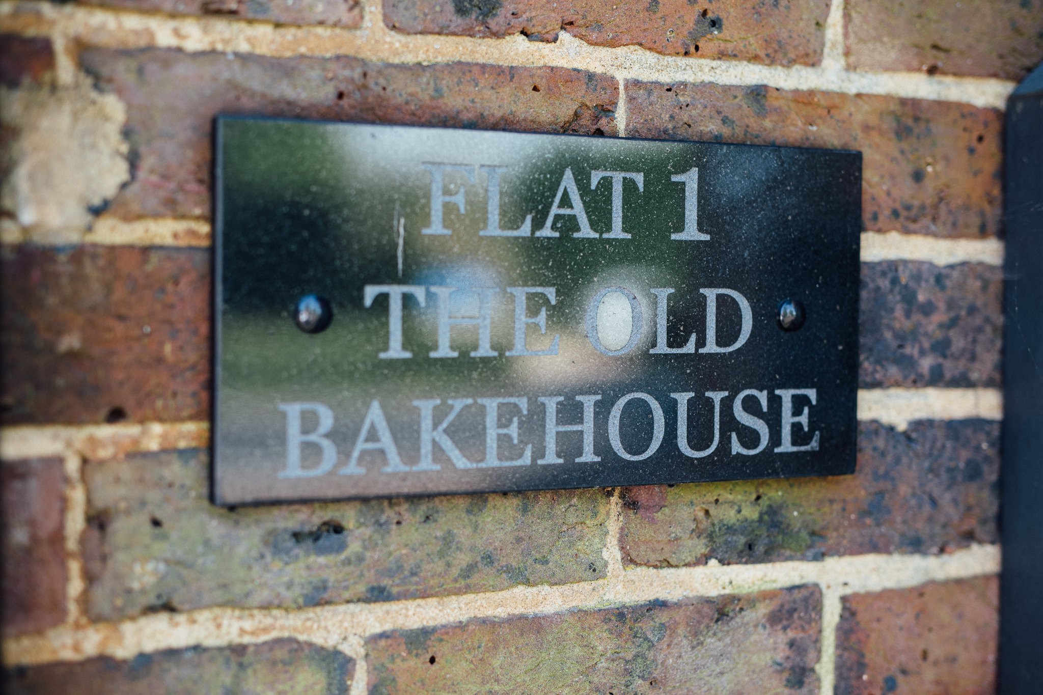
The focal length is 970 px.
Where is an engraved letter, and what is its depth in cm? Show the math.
Location: (308, 438)
Endpoints: (307, 404), (308, 477)
Apparent span = sqrt((308 - 307)^2 + (477 - 404)^2) = 73 px
Real span: about 2.8 cm
Depth = focal length * real span / apparent span = 970 * 2.8 / 73 = 37.2 cm
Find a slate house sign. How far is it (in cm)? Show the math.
Location: (526, 310)
Endpoints: (218, 310), (854, 310)
Apparent span = 854 - 218 = 636 px
Real span: about 24.9 cm
Depth = focal length * real span / apparent span = 970 * 24.9 / 636 = 38.0 cm
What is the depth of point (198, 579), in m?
0.365
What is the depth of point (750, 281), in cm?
40.2
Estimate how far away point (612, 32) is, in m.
0.403
